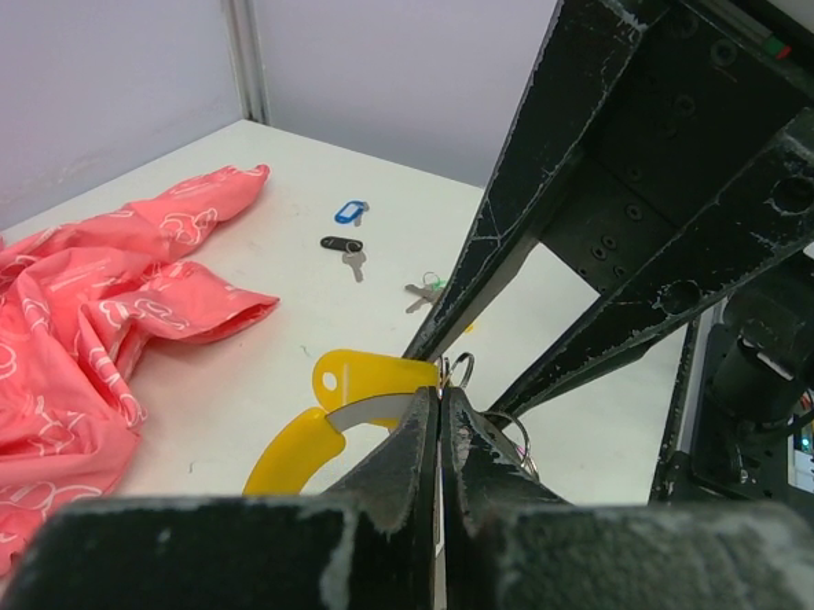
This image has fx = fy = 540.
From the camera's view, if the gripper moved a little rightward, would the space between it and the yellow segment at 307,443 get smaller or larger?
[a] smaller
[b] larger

b

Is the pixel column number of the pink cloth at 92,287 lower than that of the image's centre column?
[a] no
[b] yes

b

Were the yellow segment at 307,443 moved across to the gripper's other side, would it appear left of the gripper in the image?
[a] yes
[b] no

b

